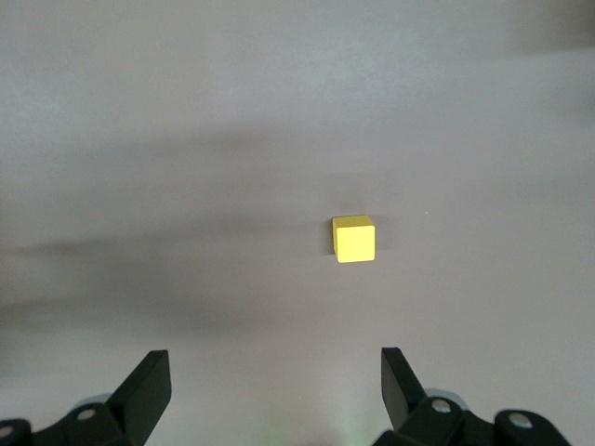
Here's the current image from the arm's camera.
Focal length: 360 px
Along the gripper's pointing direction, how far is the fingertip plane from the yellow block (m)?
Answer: 0.309 m.
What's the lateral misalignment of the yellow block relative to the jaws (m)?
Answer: Right by 0.085 m.
